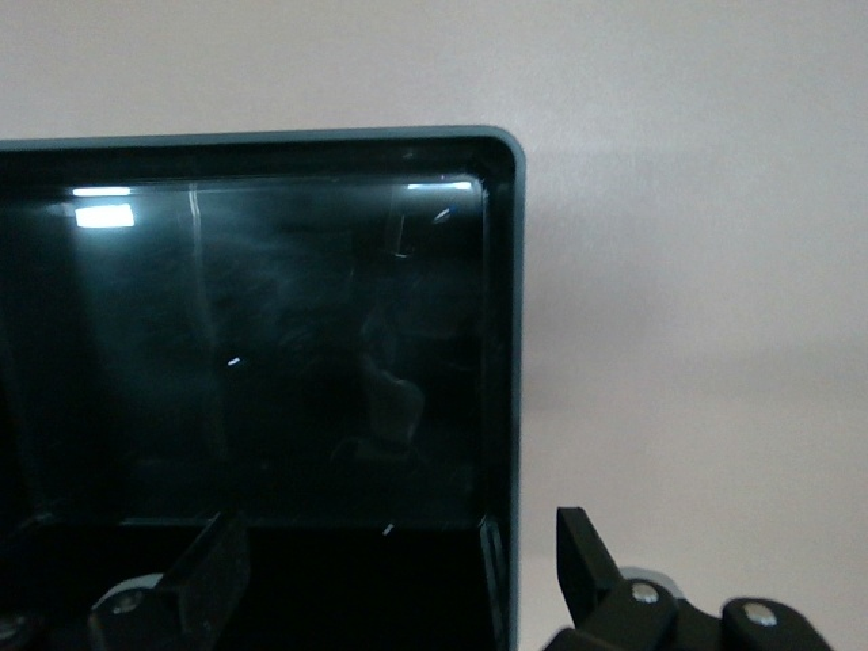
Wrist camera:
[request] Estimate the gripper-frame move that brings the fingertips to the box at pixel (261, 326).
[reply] Left: 9.5 cm; up: 4.2 cm; forward: 16.1 cm
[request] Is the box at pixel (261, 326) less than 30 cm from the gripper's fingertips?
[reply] Yep
